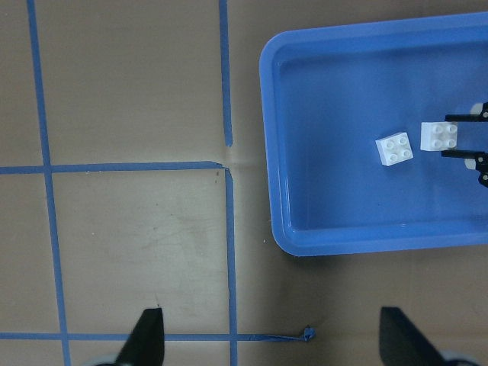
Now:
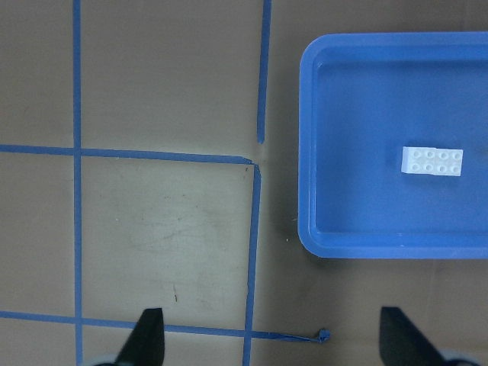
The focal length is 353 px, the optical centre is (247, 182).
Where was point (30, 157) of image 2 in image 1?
[2, 178]
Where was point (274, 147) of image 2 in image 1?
[243, 149]
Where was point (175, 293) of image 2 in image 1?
[158, 302]
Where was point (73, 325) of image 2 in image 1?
[59, 341]
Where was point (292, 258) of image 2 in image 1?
[271, 258]
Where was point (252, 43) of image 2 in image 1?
[212, 46]
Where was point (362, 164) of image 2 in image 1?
[333, 159]
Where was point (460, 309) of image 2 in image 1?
[444, 298]
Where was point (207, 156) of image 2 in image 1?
[176, 163]
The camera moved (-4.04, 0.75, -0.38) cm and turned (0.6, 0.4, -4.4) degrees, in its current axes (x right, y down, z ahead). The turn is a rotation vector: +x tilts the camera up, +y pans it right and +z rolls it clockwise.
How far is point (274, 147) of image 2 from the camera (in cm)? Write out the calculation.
Same point in image 1: (243, 149)
Lens distortion: small
Without the rotation = (243, 149) rotated by (-0.6, -0.4, 4.4) degrees = (243, 152)
Disparity in x = 243 - 274 = -31 px
Pixels from centre = 243 - 247 = -4 px
Depth = (focal length * move right - pixels from centre * move ahead) / disparity = (353 * (-4.04) - (-4) * (-0.38)) / (-31) = (-1426.12 - 1.52) / (-31) = -1427.64 / (-31) = 46.1 cm
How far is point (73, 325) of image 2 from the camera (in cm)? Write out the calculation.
Same point in image 1: (59, 341)
Lens distortion: small
Without the rotation = (59, 341) rotated by (-0.6, -0.4, 4.4) degrees = (43, 331)
Disparity in x = 43 - 73 = -30 px
Pixels from centre = 43 - 247 = -204 px
Depth = (focal length * move right - pixels from centre * move ahead) / disparity = (353 * (-4.04) - (-204) * (-0.38)) / (-30) = (-1426.12 - 77.52) / (-30) = -1503.64 / (-30) = 50.1 cm
